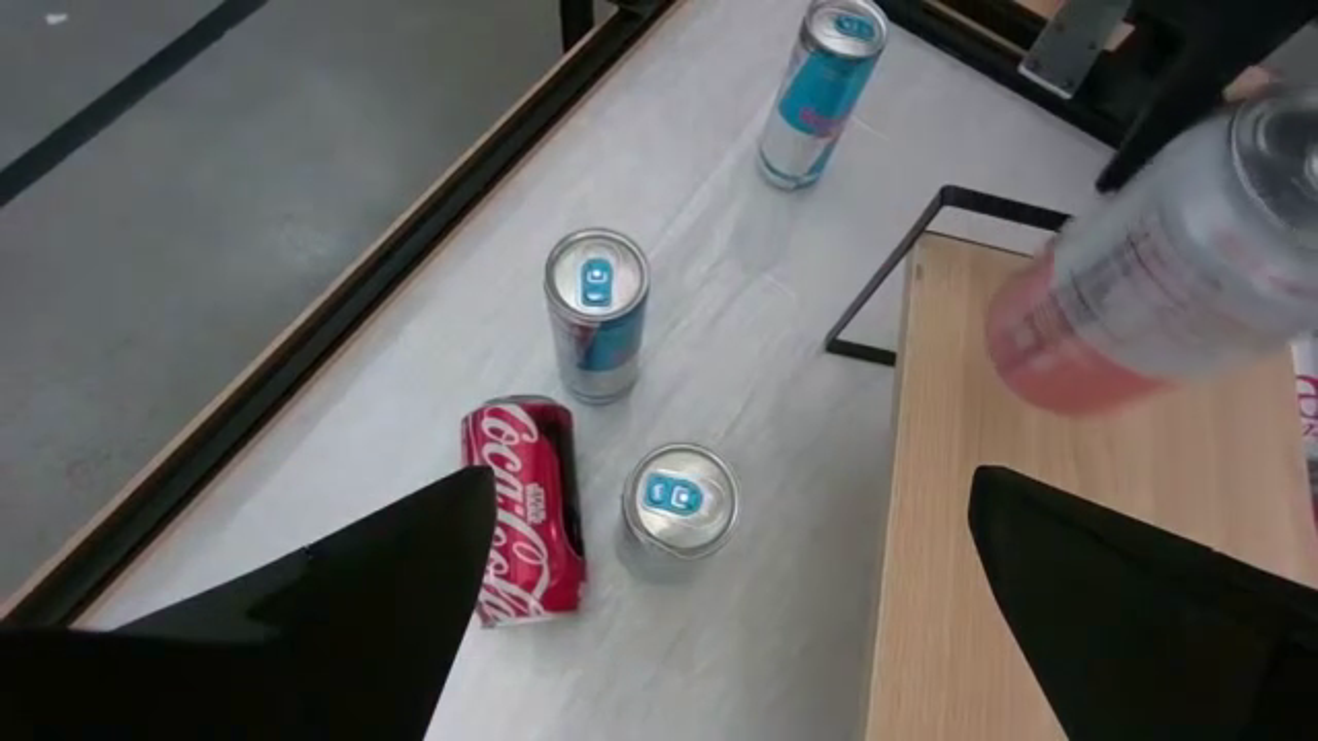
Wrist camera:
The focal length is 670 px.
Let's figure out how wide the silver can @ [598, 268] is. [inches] Roughly 1.8 inches
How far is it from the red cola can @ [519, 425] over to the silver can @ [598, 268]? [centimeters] Roughly 10.0 centimeters
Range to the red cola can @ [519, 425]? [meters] Roughly 0.366 meters
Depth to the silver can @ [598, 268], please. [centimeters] Roughly 32.7 centimeters
